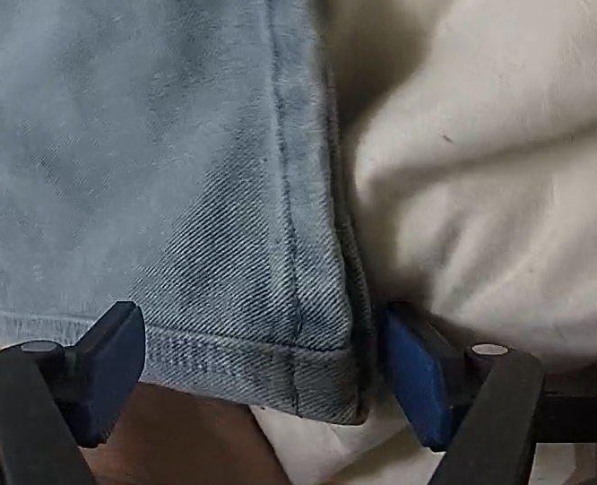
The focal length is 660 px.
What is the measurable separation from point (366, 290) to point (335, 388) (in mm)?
29

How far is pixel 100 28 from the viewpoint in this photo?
202 mm

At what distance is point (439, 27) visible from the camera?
13.3 cm

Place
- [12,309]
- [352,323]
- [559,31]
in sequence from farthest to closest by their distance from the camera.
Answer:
1. [12,309]
2. [352,323]
3. [559,31]

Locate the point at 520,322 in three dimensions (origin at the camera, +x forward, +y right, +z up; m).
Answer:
(0.139, 0.047, -0.018)

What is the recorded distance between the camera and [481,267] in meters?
0.142

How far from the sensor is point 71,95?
225 millimetres

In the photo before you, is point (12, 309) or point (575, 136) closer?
point (575, 136)

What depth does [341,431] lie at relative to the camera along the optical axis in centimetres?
19.6

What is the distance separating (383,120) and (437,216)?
0.024 metres

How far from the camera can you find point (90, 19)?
0.666 ft

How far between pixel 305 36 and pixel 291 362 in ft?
0.277

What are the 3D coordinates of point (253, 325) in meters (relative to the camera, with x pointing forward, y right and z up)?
(0.184, -0.012, -0.023)

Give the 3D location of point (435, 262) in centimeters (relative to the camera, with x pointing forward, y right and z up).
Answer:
(15.0, 3.1, -0.5)

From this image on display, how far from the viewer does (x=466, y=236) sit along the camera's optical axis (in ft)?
0.469

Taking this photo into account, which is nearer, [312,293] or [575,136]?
[575,136]

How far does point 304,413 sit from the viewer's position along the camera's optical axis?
0.184m

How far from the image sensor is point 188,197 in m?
0.197

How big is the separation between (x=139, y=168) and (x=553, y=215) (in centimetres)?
13.6

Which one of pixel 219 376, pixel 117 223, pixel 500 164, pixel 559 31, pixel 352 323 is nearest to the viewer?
pixel 559 31

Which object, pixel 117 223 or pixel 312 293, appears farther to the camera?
pixel 117 223

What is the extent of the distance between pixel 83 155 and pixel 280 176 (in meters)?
0.098
